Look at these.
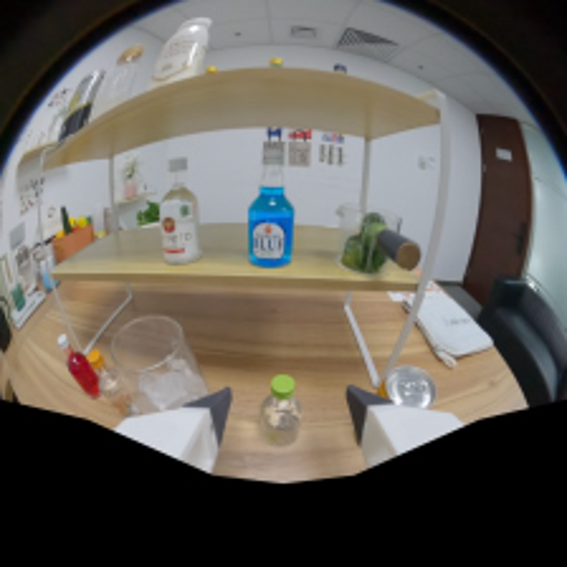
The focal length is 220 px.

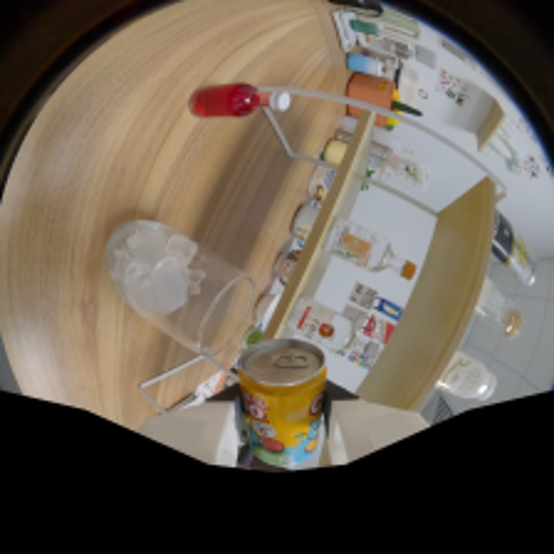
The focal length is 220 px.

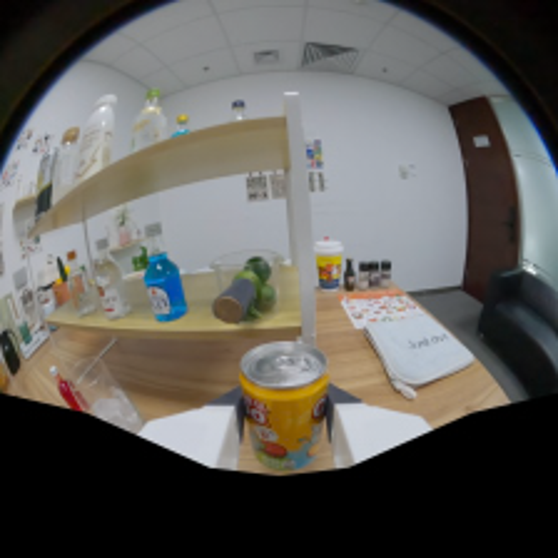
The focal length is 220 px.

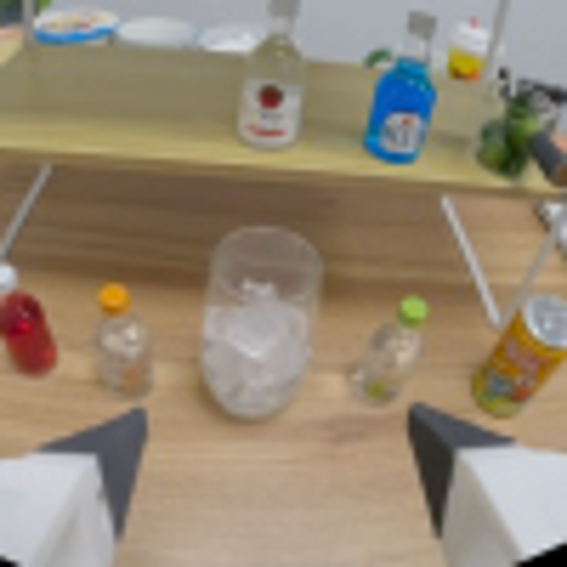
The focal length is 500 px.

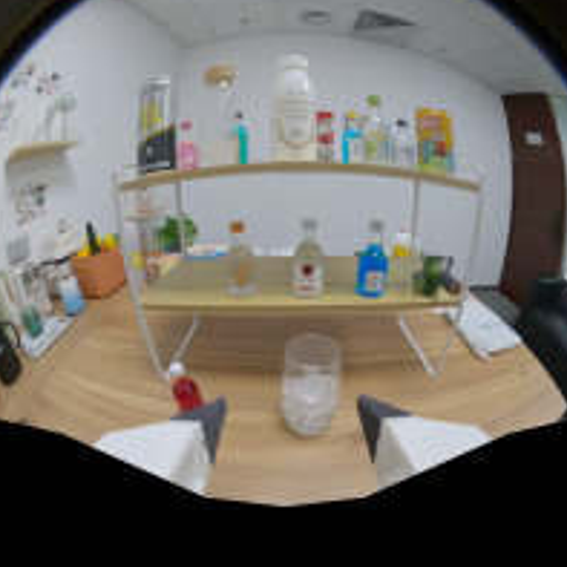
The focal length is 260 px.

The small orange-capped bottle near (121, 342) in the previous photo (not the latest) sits 12.0 inches from the camera.
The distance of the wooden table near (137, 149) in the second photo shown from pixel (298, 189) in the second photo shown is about 17.7 inches.
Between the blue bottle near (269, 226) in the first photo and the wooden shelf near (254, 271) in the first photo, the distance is 1.5 inches.
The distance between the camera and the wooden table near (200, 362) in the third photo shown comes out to 14.7 inches.
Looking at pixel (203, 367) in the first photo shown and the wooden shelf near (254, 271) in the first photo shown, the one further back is pixel (203, 367) in the first photo shown.
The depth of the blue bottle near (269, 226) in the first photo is 6.7 inches.
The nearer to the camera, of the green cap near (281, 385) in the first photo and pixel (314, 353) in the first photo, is the green cap near (281, 385) in the first photo.
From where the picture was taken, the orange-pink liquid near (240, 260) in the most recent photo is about 12.2 inches away.
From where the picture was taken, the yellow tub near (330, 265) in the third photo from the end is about 23.9 inches away.
